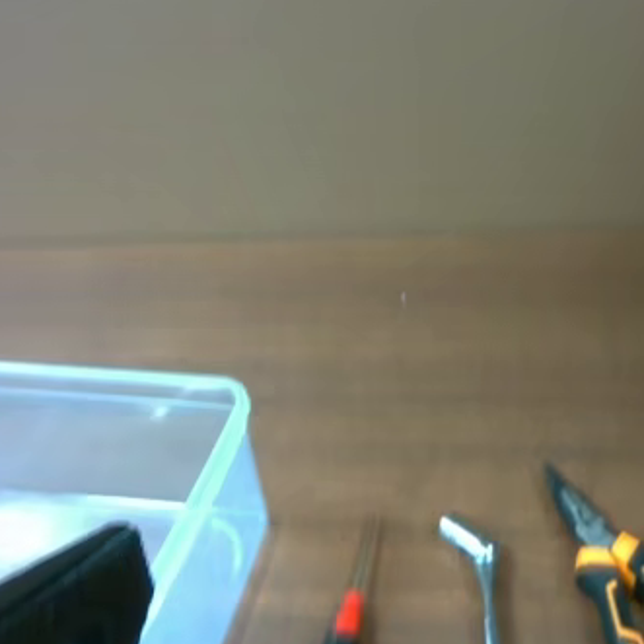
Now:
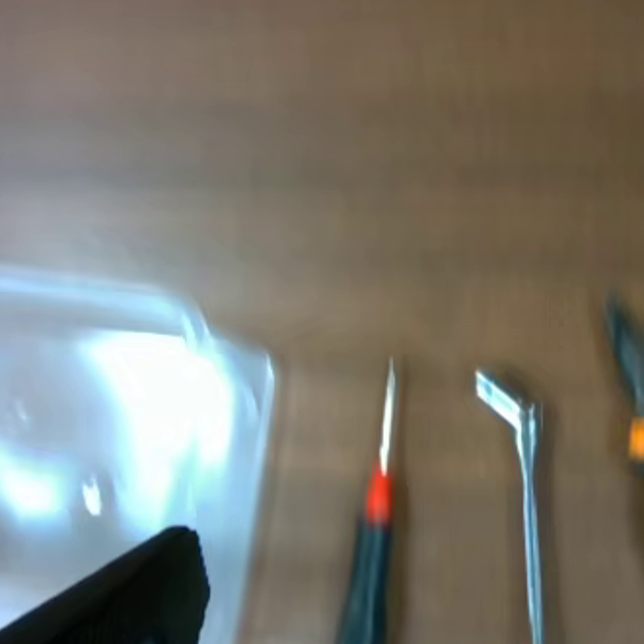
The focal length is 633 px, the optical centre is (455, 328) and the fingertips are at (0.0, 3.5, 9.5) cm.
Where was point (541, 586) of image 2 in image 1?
out of view
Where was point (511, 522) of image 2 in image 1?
out of view
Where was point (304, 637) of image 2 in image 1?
out of view
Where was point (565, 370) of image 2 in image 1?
[516, 525]
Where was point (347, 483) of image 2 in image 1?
[317, 620]
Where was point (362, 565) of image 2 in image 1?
out of view
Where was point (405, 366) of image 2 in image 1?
[380, 522]
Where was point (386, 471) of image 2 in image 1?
[357, 594]
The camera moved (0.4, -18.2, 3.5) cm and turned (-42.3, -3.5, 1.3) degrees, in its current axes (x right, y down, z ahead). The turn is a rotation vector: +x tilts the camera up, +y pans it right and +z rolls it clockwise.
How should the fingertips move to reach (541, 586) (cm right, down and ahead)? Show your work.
Match in image 1: out of view, so can't triangulate
Depth ≈ 29.1 cm
Right of the camera = (x - centre x) × depth / focal length = (541 - 455) × 29.1 / 633 = 4.0 cm
Down from the camera = (y - centre y) × depth / focal length = (586 - 328) × 29.1 / 633 = 11.9 cm
From the fingertips = (right, down, depth) - fingertips = (4.0, 11.9, 29.1) - (0.0, 3.5, 9.5) = (4.0, 8.4, 19.6) cm
Would the fingertips close on that exact spot? no
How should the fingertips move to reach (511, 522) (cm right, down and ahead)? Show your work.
Match in image 1: out of view, so can't triangulate
Depth ≈ 29.7 cm
Right of the camera = (x - centre x) × depth / focal length = (511 - 455) × 29.7 / 633 = 2.6 cm
Down from the camera = (y - centre y) × depth / focal length = (522 - 328) × 29.7 / 633 = 9.1 cm
From the fingertips = (right, down, depth) - fingertips = (2.6, 9.1, 29.7) - (0.0, 3.5, 9.5) = (2.6, 5.6, 20.2) cm
Would the fingertips close on that exact spot? no
